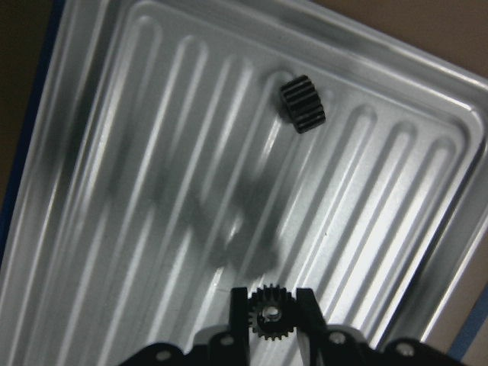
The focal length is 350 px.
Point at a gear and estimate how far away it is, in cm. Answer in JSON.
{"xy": [271, 303], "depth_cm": 14.7}
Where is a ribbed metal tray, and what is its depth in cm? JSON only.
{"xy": [173, 190], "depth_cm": 16.5}
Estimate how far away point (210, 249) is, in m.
0.171
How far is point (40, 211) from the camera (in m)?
0.164
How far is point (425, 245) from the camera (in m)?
0.173
